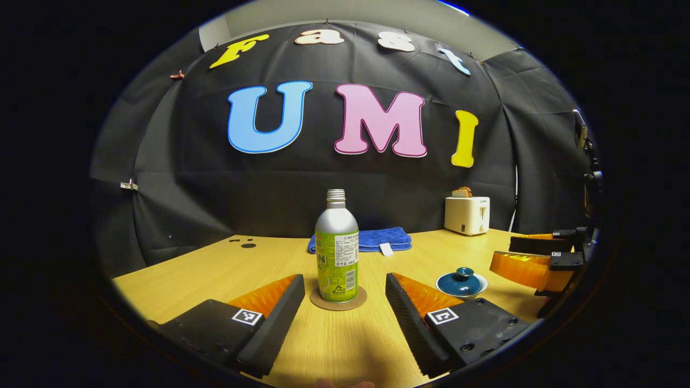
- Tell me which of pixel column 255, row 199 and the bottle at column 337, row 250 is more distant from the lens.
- Pixel column 255, row 199, by depth.
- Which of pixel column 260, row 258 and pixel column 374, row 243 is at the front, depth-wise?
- Pixel column 260, row 258 is nearer.
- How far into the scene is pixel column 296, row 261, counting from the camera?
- About 41.2 centimeters from the camera.
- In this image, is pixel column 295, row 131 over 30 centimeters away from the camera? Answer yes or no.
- yes
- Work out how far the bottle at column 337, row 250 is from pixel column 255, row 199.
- About 45.1 centimeters, straight-line.
